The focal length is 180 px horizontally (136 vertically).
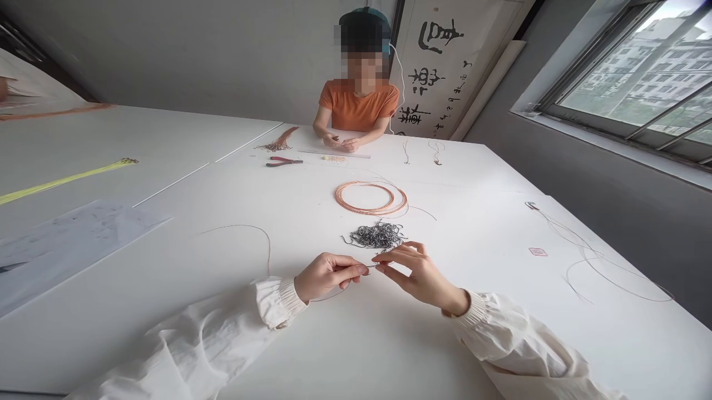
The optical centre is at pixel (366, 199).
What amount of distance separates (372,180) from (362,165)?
0.425ft

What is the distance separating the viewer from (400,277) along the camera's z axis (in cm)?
26.8

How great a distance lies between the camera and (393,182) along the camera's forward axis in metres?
0.603

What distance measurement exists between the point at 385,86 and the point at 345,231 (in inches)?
34.97

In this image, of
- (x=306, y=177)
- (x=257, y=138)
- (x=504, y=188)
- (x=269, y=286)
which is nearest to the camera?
(x=269, y=286)

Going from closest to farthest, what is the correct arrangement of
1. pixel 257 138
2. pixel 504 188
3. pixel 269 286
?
1. pixel 269 286
2. pixel 504 188
3. pixel 257 138

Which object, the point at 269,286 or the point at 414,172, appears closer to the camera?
the point at 269,286

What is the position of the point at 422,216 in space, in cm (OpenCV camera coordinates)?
(15.5, 6.2, 48.8)

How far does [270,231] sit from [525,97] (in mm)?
1655

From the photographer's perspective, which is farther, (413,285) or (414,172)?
(414,172)

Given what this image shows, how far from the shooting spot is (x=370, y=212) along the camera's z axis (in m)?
0.478

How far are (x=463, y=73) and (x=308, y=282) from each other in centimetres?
190.7

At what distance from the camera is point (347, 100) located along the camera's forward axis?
0.850 meters

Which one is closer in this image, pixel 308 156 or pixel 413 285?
pixel 413 285

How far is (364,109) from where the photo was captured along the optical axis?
86.8 centimetres

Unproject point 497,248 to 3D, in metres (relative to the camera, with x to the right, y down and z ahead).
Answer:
(0.318, 0.158, 0.428)

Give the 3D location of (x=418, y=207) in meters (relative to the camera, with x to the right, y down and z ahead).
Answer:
(0.152, 0.030, 0.517)

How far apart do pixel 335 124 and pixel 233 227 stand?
35.17 inches

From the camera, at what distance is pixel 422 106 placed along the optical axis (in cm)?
157.6

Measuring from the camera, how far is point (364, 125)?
953 mm

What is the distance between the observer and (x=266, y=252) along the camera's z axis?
0.363 metres

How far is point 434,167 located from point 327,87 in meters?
0.687

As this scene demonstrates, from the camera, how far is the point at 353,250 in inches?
14.99
